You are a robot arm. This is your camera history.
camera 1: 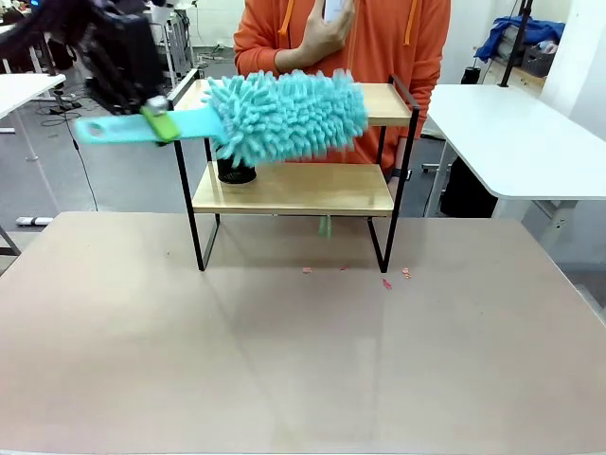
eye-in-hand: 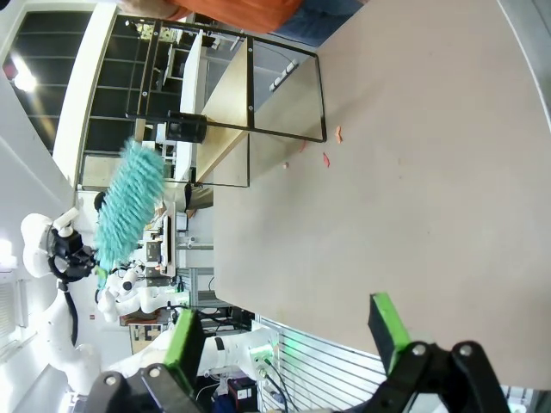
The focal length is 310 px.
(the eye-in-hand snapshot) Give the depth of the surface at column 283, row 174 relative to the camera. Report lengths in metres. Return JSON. {"estimate_m": 0.73}
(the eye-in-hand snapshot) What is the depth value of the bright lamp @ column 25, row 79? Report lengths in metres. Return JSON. {"estimate_m": 3.78}
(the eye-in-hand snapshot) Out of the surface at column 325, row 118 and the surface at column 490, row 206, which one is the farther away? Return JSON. {"estimate": "surface at column 325, row 118"}
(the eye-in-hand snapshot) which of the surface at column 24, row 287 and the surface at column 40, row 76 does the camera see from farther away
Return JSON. {"estimate": "surface at column 40, row 76"}
